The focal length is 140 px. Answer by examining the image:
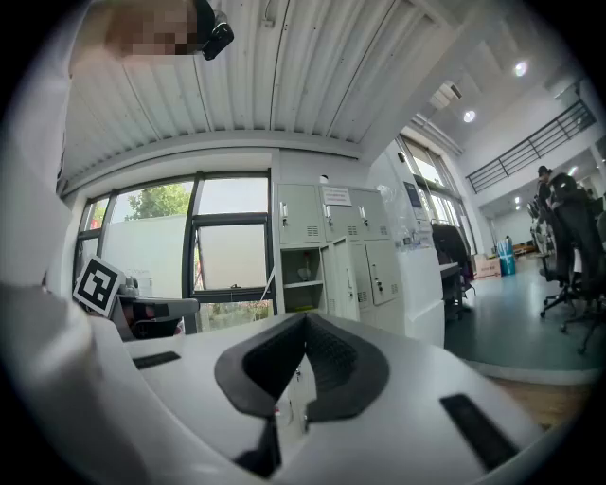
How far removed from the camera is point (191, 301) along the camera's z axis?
0.194 meters

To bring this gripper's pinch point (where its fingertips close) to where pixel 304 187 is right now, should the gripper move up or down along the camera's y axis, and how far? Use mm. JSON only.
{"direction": "up", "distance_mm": 439}

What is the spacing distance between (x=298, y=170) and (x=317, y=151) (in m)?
0.458

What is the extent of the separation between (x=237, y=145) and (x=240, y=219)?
87.1cm

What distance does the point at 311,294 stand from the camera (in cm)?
114.6

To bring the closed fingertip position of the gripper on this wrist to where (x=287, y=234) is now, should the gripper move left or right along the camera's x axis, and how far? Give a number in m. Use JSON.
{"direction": "left", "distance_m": 0.101}

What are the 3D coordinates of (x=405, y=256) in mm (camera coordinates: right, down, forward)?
(758, 103, 954)

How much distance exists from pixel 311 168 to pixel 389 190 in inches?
35.64

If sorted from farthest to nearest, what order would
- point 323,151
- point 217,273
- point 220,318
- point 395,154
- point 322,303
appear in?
point 395,154
point 323,151
point 217,273
point 220,318
point 322,303

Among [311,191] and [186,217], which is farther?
[186,217]

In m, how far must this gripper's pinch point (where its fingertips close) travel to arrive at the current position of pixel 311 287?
1.082

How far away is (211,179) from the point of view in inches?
62.50

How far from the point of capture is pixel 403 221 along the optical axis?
1186mm

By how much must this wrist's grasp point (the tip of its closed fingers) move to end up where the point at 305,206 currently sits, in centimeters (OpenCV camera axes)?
(0.5, -29.3, 81.0)

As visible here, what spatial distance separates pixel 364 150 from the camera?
1.669 metres

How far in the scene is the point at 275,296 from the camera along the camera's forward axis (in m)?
1.360

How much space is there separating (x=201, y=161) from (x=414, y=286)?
247.3 cm

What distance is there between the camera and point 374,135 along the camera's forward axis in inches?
56.26

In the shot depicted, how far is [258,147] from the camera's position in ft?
4.771

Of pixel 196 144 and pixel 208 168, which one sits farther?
pixel 208 168

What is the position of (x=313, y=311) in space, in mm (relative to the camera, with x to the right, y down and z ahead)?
(58, 481, 946)

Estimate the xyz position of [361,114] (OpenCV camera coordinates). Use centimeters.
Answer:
(65.8, -152.4, 129.2)

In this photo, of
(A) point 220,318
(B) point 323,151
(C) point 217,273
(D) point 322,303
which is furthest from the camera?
(B) point 323,151

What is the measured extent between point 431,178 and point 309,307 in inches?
172.88

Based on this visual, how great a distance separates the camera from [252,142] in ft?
4.506

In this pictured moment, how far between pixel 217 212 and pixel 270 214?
669 mm

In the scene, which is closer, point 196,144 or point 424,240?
point 196,144
